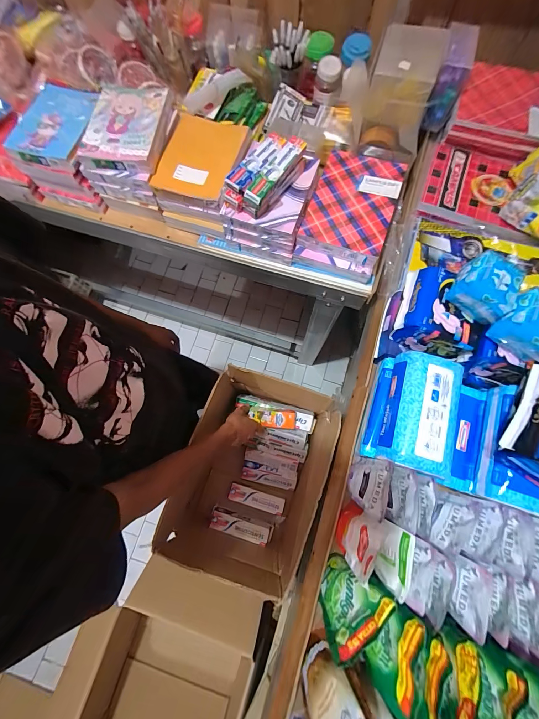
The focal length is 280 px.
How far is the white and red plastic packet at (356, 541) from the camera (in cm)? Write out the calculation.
Edges: (350, 500), (365, 582)
Actual size ≈ 13.4 cm
Size in the image = √((365 − 350)² + (582 − 500)²) = 83 px
Distance from the camera = focal length × actual size ÷ size in the image = 280 × 13.4 ÷ 83 = 45.2 cm
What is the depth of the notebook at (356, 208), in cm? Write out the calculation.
Edges: (366, 155), (336, 247)
Actual size ≈ 21.0 cm
Size in the image = √((366 − 336)² + (247 − 155)²) = 97 px
Distance from the camera = focal length × actual size ÷ size in the image = 280 × 21.0 ÷ 97 = 60.6 cm
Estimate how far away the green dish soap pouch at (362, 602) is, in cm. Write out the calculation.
Edges: (385, 590), (334, 658)
Actual size ≈ 12.9 cm
Size in the image = √((385 − 334)² + (658 − 590)²) = 85 px
Distance from the camera = focal length × actual size ÷ size in the image = 280 × 12.9 ÷ 85 = 42.5 cm
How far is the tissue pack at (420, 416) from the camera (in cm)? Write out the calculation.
Edges: (434, 356), (411, 468)
Actual size ≈ 19.0 cm
Size in the image = √((434 − 411)² + (468 − 356)²) = 114 px
Distance from the camera = focal length × actual size ÷ size in the image = 280 × 19.0 ÷ 114 = 46.7 cm
